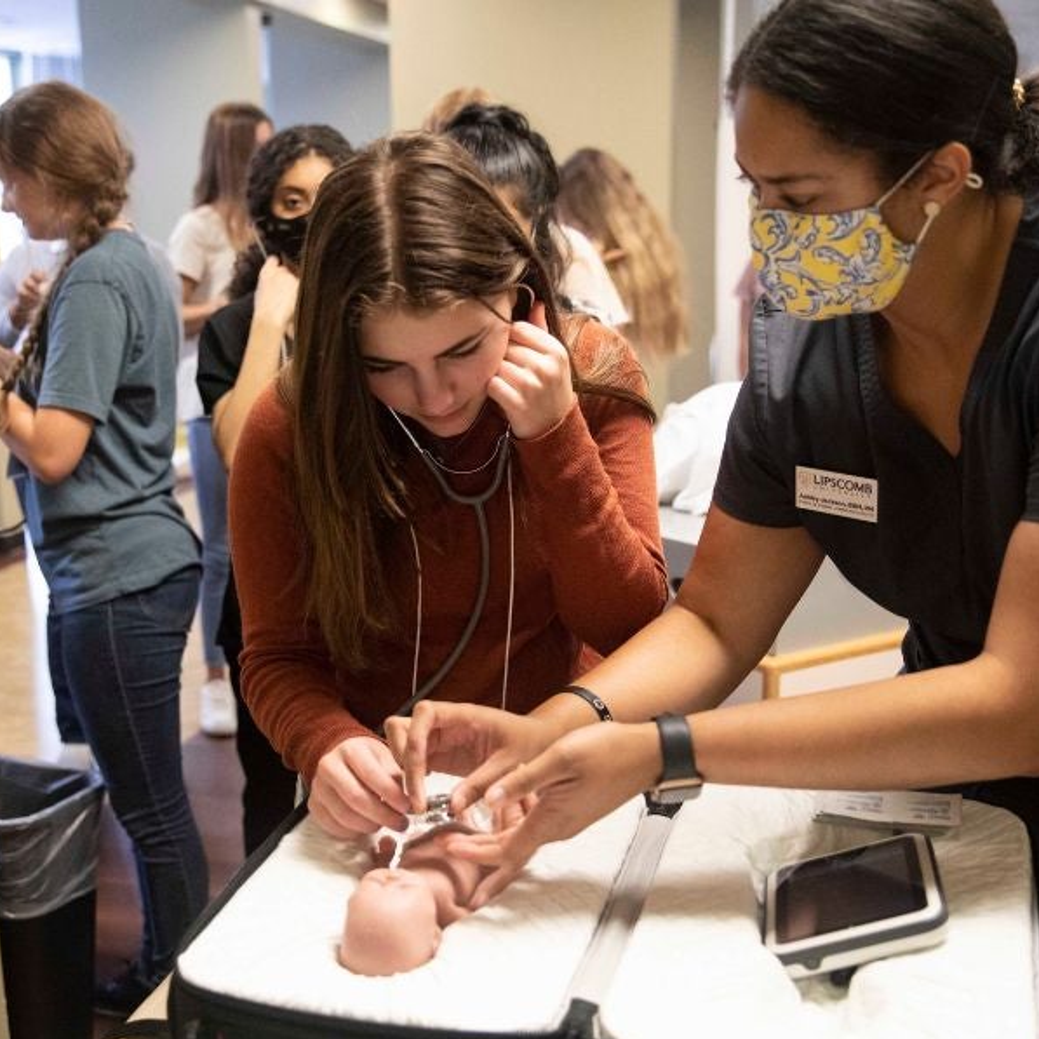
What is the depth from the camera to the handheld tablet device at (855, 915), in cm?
91.9
